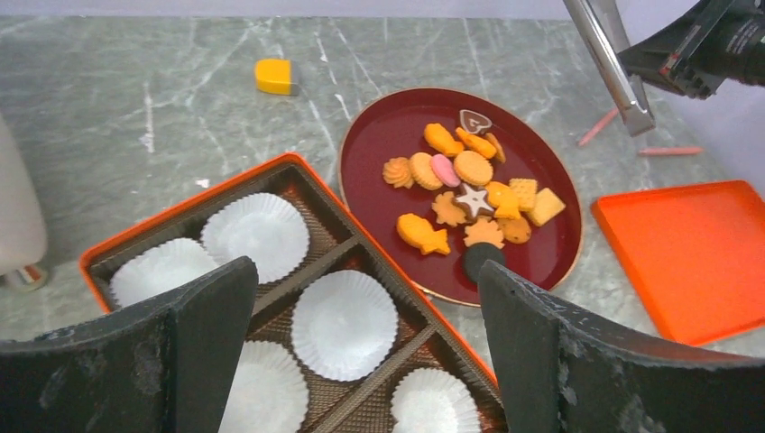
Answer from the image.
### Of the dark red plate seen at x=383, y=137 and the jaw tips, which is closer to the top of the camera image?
The dark red plate seen at x=383, y=137.

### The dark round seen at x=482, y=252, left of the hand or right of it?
right

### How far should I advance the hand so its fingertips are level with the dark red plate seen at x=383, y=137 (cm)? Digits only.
30

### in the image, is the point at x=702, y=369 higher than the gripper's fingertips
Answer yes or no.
No.

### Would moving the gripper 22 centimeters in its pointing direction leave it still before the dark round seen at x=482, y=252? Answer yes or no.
No.

